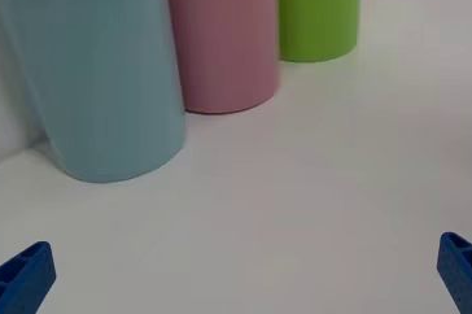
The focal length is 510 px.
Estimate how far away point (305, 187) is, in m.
0.494
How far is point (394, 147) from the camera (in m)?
0.533
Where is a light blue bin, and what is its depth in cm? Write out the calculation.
Pixel: (91, 33)
Opposite edges: (20, 64), (172, 44)
Apparent size = √((172 − 20)² + (64 − 44)²) = 153 px
True size ≈ 14.4 cm
Depth = focal length × true size ÷ apparent size = 510 × 14.4 ÷ 153 = 48.0 cm
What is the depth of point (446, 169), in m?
0.489
